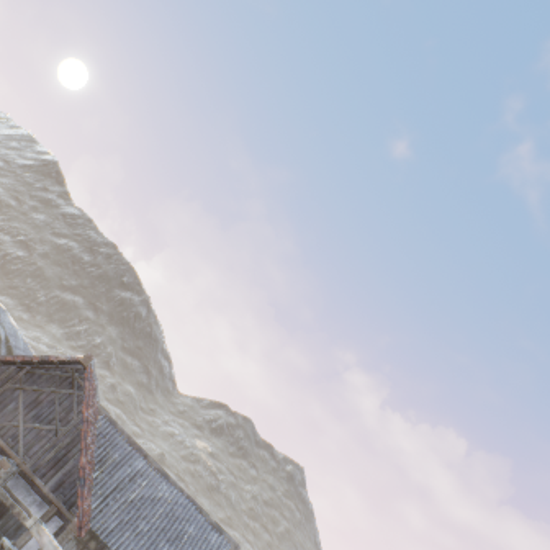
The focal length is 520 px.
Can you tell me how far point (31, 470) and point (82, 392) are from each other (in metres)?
2.25

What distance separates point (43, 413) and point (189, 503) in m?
8.86

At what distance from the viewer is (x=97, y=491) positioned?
17.9m

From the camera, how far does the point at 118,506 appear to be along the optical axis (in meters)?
17.9

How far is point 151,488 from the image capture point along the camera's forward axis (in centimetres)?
1941

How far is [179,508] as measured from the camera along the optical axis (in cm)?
1956

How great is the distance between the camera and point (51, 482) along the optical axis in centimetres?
1281

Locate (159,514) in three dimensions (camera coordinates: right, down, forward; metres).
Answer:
(-4.29, 8.77, 18.79)

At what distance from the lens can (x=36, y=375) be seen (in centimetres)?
1370

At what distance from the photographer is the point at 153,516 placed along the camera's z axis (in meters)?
18.6

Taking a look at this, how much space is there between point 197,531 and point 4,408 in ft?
31.5

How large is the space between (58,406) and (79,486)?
88.5 inches

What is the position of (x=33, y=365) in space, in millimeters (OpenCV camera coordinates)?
(-6599, 2486, 13734)

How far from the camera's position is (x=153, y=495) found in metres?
19.2

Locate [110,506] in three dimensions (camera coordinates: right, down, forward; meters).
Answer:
(-5.78, 8.05, 17.72)

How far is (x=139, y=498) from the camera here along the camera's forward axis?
18.7 m
